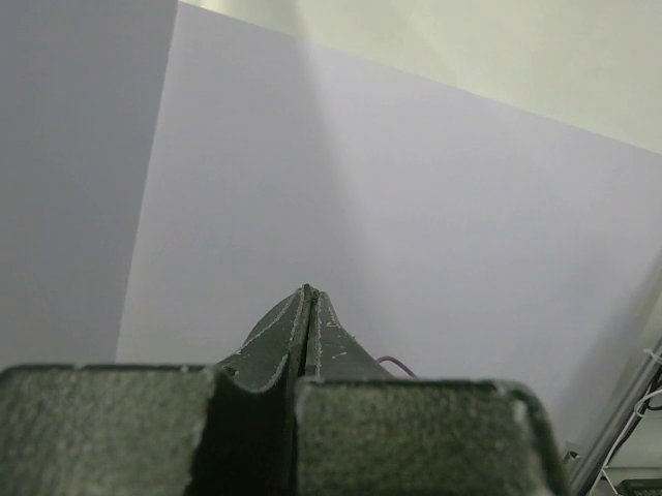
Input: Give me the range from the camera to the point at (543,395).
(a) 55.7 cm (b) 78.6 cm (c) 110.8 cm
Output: (b)
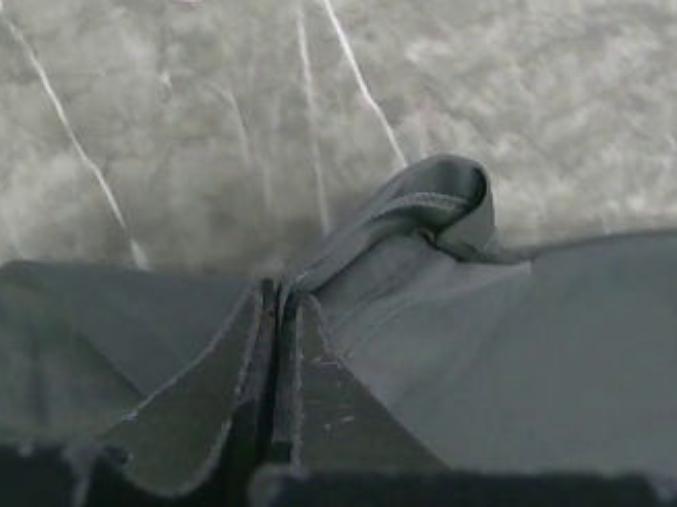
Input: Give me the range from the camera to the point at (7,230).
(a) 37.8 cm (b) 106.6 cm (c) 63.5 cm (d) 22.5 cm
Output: (d)
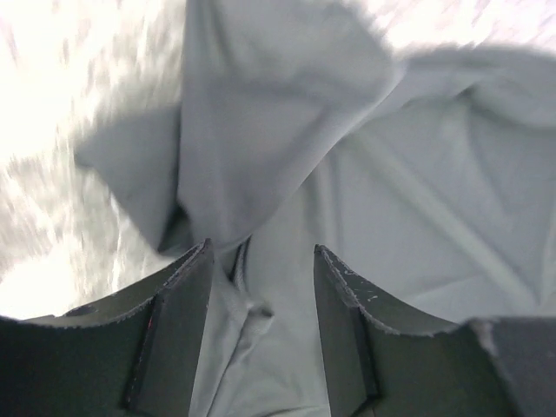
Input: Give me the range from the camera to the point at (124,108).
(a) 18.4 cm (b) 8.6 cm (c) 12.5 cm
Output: (a)
